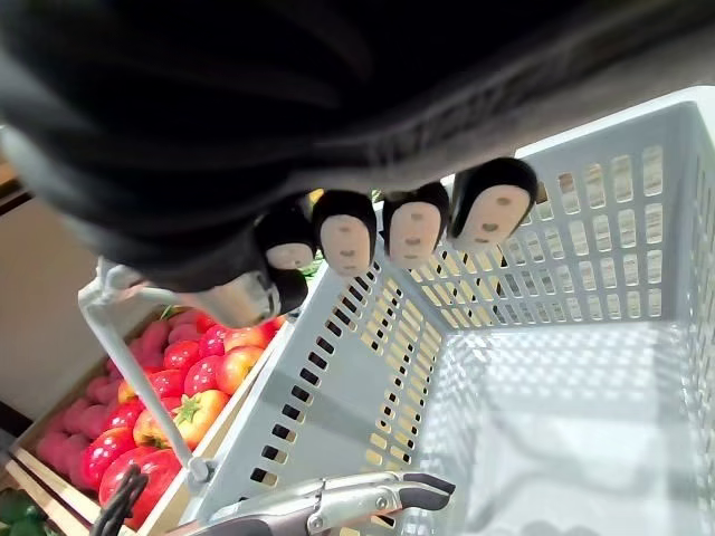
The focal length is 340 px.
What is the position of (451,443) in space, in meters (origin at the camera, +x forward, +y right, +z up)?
(0.301, 0.092, -0.145)

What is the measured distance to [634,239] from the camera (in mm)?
247

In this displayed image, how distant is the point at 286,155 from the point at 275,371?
0.673 feet

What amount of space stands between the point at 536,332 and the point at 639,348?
7.9 centimetres

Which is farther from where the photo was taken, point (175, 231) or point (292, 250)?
point (292, 250)

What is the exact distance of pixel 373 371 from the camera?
0.972 ft

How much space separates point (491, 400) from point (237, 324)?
28.4 centimetres

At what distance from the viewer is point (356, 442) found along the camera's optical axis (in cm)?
26.4

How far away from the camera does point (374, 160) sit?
0.063m

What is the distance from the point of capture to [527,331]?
0.331 metres

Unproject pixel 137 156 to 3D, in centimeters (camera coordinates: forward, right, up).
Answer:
(5.2, -3.2, 1.9)

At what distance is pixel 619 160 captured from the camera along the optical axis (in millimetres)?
209

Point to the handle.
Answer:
(143,385)

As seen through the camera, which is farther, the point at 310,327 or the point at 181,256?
the point at 310,327

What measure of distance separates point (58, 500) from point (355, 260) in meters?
0.752

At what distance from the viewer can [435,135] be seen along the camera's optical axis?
5.8 centimetres

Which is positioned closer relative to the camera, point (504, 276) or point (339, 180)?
point (339, 180)

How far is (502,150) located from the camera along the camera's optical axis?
0.061 metres
